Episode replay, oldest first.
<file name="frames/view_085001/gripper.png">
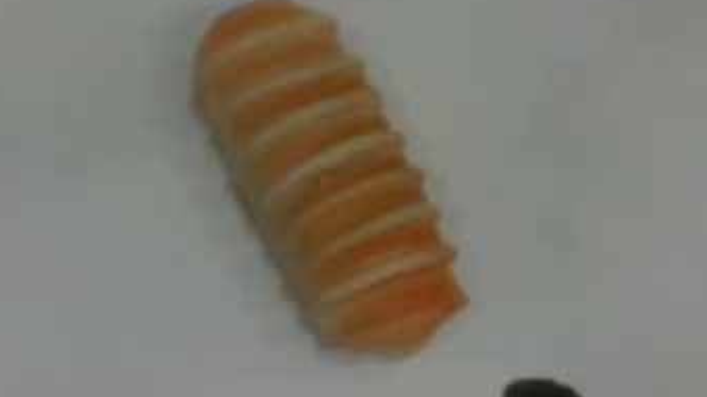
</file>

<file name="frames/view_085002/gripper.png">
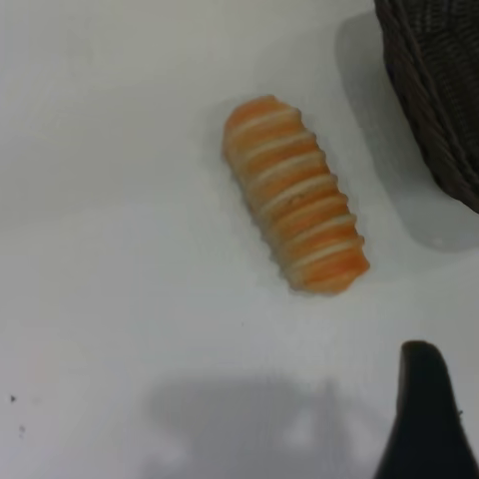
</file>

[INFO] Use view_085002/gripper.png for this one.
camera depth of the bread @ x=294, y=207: 408 millimeters
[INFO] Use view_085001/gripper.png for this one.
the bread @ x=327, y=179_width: 66 millimeters
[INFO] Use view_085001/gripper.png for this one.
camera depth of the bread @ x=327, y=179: 459 millimeters
